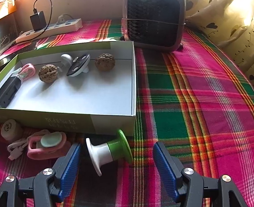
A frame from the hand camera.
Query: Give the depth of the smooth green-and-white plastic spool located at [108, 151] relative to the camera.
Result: Maybe 4.0in.
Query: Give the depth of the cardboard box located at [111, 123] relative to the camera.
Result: Maybe 4.7in.
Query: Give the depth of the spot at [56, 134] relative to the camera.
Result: Maybe 4.3in.
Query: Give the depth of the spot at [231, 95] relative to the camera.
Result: Maybe 7.3in.
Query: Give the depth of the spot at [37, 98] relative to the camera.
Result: Maybe 6.7in.
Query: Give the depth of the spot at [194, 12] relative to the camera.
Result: Maybe 14.0in.
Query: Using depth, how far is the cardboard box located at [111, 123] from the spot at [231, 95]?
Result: It's about 8.2in.
